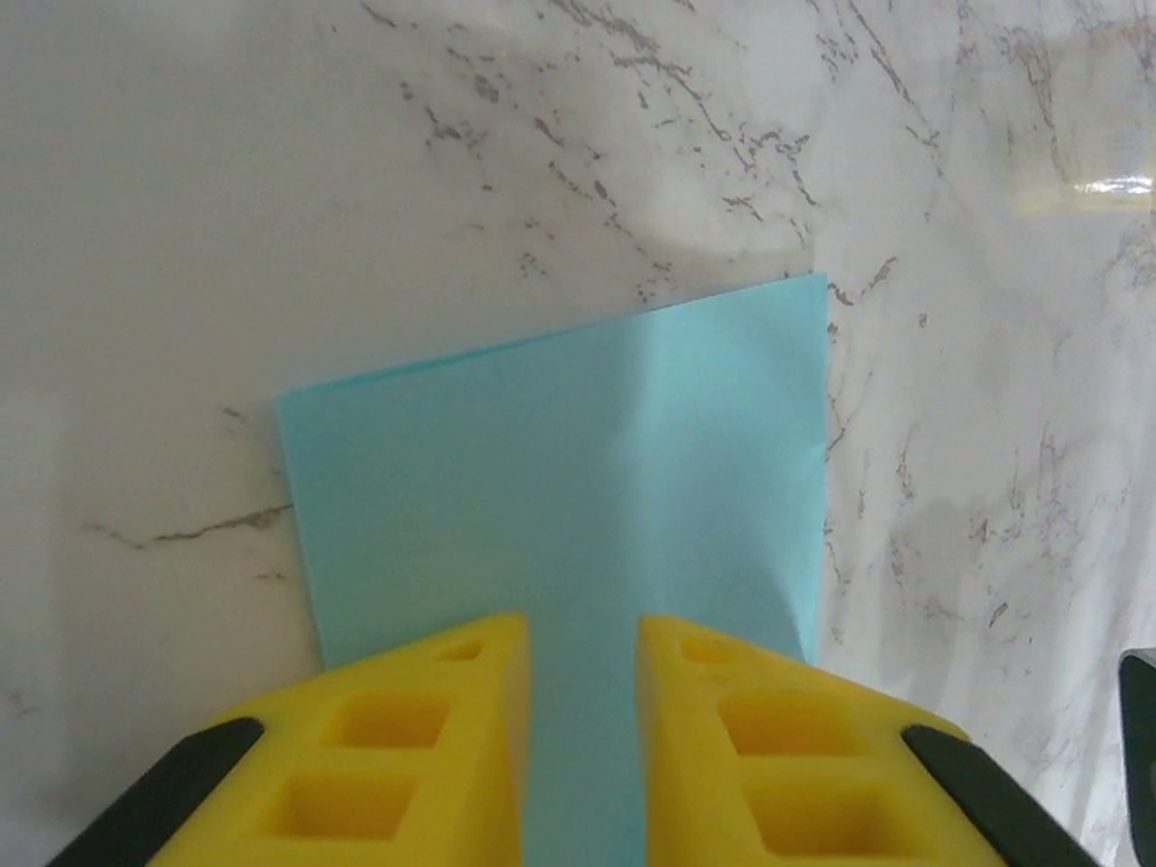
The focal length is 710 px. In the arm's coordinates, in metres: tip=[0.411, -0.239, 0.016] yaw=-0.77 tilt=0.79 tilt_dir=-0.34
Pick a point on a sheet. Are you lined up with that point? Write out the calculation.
Sheet: pixel (578, 434)
Going straight down, the gripper lands at: (558, 636)
Offset right in the image ≈ 0.004 m
Offset up in the image ≈ 0.029 m
Image right, in the arm's axes = (cos(yaw), sin(yaw)) = (cos(-0.77), sin(-0.77)) = (0.718, -0.696)
Image up, in the arm's axes = (-sin(yaw), cos(yaw)) = (0.696, 0.718)
Move = offset right × image right + offset up × image up = 0.004 × (0.718, -0.696) + 0.029 × (0.696, 0.718) = (0.023, 0.018) m
New position = tip + move = (0.411, -0.239) + (0.023, 0.018) = (0.434, -0.221) m
Length of the move = √(0.023² + 0.018²) = 0.029 m
Lined up (within 0.02 m)? 0.029 ≥ 0.02, so no
